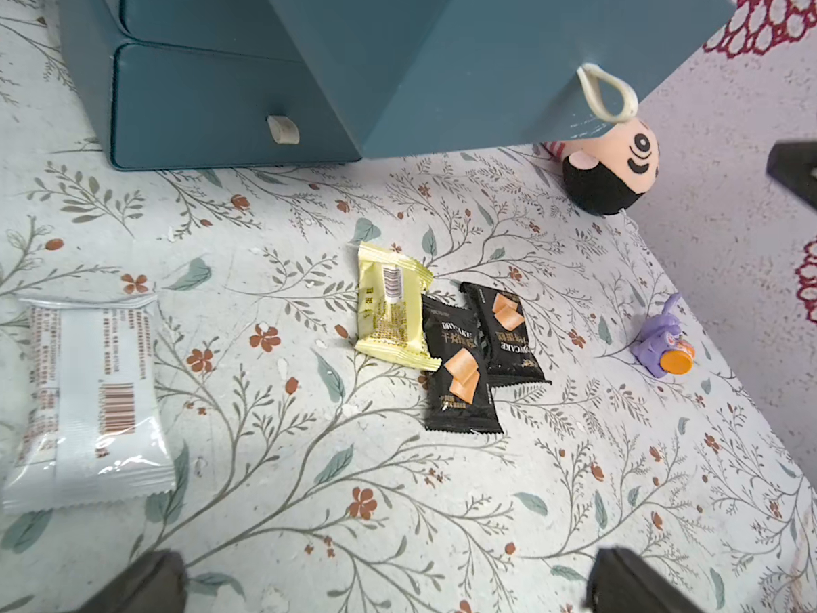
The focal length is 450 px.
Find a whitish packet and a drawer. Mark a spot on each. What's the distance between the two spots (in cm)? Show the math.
Whitish packet: pixel (95, 453), depth ≈ 16.9 cm
Drawer: pixel (447, 53), depth ≈ 10.5 cm
Gap in the image plane ≈ 16.2 cm
Depth gap = 16.9 - 10.5 = 6.4 cm
Total distance = sqrt(gap in the image plane^2 + depth gap^2) = sqrt(16.2^2 + 6.4^2) = 17.4 cm
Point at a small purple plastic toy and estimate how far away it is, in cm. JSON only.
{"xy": [658, 349], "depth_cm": 41.9}
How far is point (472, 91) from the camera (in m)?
0.127
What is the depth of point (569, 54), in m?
0.140
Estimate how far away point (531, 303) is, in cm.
39.5
